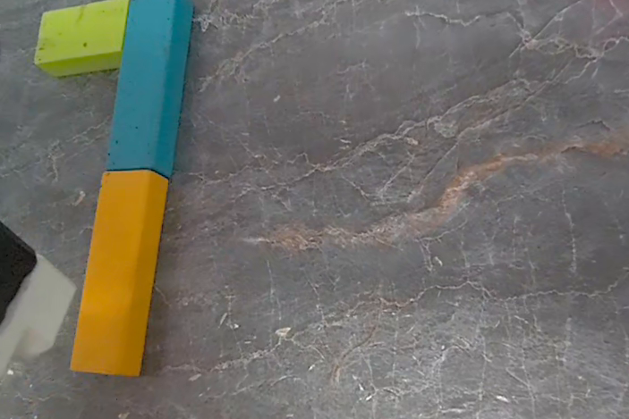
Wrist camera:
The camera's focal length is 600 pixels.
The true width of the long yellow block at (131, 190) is 3.3 cm.
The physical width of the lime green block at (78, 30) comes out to 3.4 cm.
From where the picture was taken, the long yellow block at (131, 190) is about 28.8 cm away.
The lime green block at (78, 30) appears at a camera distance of 32.1 cm.
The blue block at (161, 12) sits 30.2 cm from the camera.
